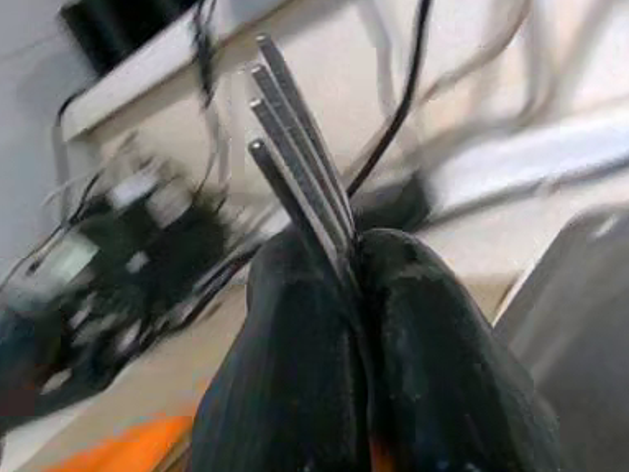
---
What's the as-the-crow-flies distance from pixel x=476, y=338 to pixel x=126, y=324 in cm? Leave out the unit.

59.9

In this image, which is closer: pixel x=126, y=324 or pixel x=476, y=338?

pixel x=476, y=338

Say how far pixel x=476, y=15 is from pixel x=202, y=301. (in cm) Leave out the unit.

34.4

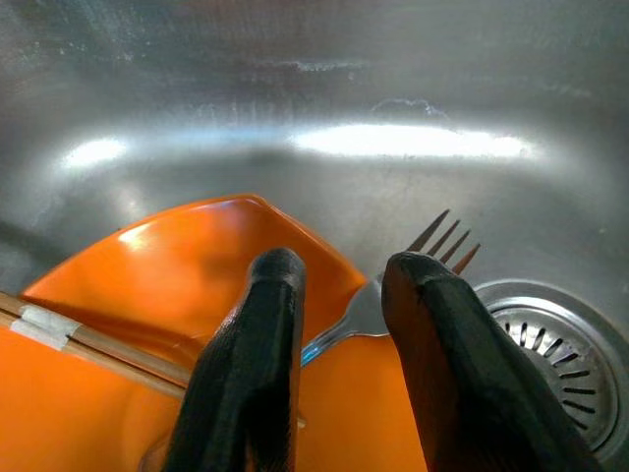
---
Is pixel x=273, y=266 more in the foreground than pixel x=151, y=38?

yep

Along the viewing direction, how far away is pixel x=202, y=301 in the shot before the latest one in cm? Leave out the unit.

61.4

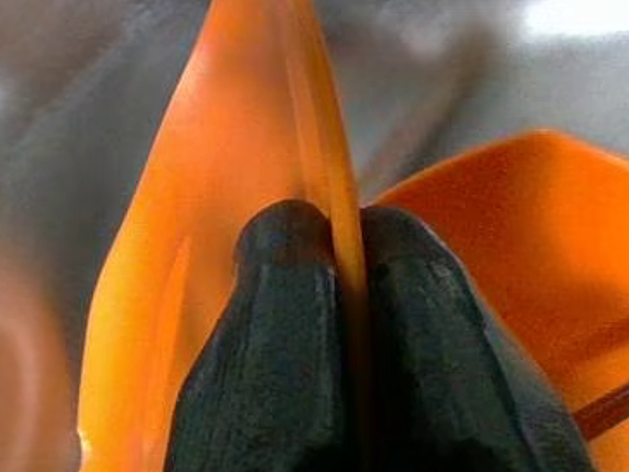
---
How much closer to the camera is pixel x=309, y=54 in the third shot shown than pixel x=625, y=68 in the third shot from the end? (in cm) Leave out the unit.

32.6

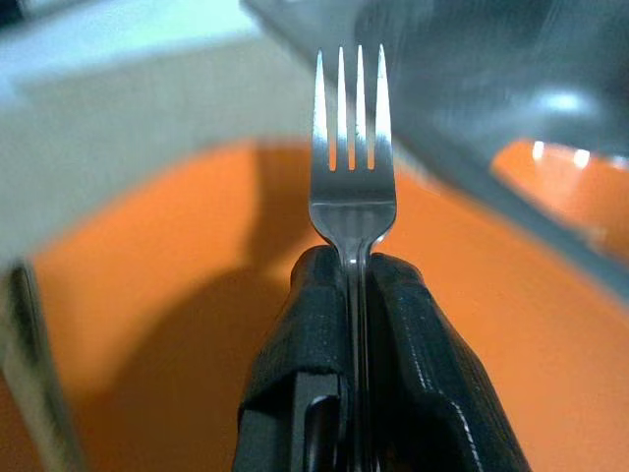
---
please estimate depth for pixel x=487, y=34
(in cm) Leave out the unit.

41.3

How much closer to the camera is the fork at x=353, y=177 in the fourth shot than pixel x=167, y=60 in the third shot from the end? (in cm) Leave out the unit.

13.7

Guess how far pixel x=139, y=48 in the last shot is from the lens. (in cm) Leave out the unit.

25.1

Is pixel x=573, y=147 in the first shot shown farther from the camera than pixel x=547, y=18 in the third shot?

yep

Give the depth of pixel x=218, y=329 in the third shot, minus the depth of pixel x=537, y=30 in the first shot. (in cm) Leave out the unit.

-36.8

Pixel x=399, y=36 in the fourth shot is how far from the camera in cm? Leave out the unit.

35.1

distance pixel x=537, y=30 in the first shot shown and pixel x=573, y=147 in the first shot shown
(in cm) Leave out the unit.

8.3

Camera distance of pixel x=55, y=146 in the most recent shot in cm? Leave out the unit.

18.8

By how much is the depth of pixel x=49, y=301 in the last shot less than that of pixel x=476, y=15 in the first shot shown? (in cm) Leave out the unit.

32.3

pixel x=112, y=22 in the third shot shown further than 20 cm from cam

yep

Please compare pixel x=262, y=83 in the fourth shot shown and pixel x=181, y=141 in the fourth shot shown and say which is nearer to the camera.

pixel x=181, y=141 in the fourth shot shown

